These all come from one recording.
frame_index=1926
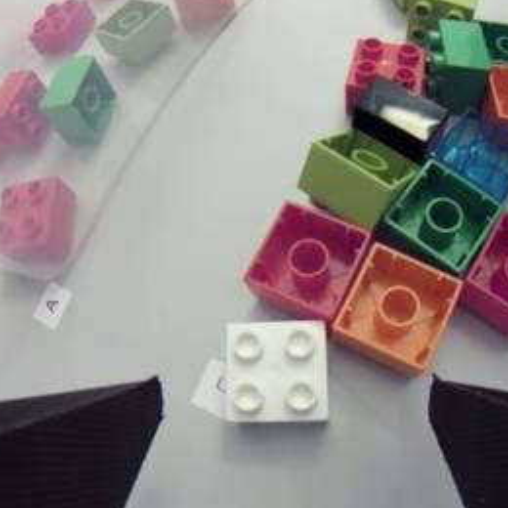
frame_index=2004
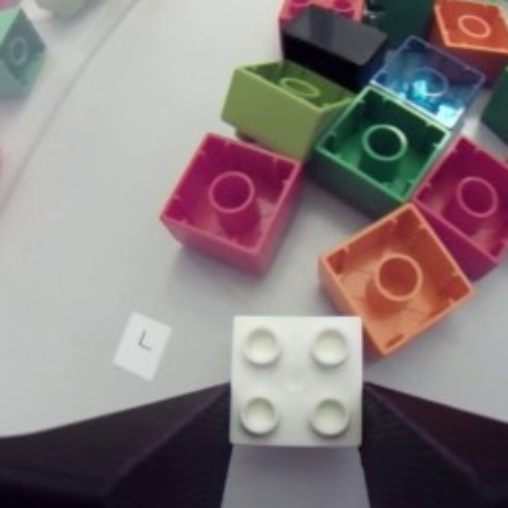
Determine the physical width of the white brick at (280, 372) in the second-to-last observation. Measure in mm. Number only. 32
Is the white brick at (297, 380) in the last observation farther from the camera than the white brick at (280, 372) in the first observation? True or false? False
